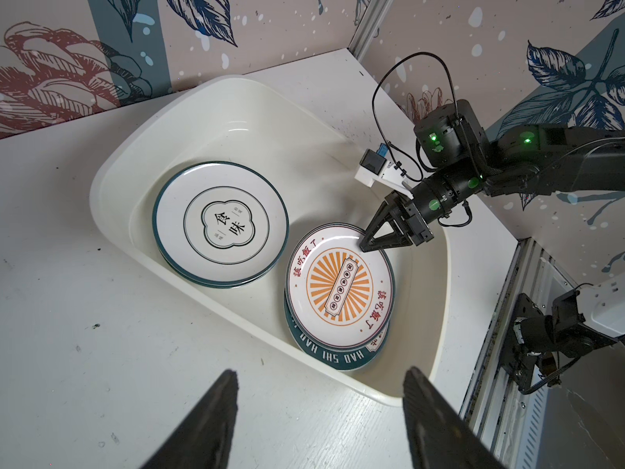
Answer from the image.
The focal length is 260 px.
How far is pixel <122, 240> from me, looking through this camera?
265 mm

How do pixel <88, 399> and pixel <128, 110> compare, which is closer to the camera?
pixel <88, 399>

the depth at pixel <13, 278>?
294 mm

I want to know how far pixel <287, 225> is from the camera.
408 mm

Estimate the distance between the camera and pixel <374, 340>.
404 mm

Need depth of pixel <348, 394> from the camera.
378 mm

Pixel <348, 394> is how far from pixel <88, 399>?
303 mm

